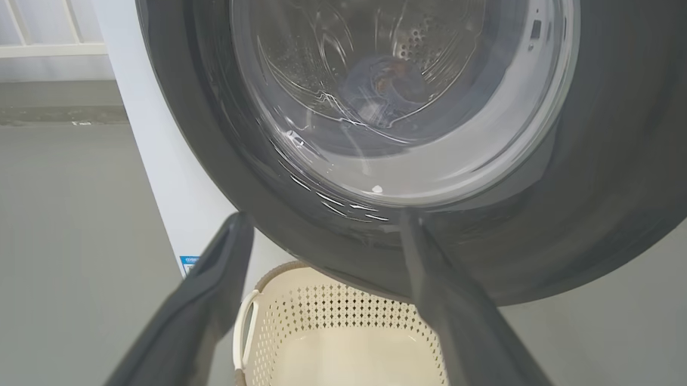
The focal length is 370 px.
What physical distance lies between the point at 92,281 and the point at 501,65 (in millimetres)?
727

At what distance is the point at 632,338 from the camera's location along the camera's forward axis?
57.6 centimetres

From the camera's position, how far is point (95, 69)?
99.1 cm

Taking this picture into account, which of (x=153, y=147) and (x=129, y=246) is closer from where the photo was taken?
(x=153, y=147)

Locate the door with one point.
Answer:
(399,50)

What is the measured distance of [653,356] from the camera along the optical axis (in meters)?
0.552

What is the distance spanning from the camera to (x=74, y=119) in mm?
989

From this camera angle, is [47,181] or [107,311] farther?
[47,181]

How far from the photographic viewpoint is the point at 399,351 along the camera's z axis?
56.6 centimetres

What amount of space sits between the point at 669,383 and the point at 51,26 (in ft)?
4.812

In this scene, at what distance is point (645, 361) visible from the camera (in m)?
0.547

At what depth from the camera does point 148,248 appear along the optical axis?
0.687 metres

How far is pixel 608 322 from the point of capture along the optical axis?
23.57 inches

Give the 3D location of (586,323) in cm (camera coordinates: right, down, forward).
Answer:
(38.7, 20.7, 59.8)

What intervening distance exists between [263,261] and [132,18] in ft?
1.154

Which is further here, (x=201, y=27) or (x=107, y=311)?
(x=107, y=311)

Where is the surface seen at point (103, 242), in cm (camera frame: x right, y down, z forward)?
(-46.4, 9.6, 70.8)

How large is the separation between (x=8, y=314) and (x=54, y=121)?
669mm
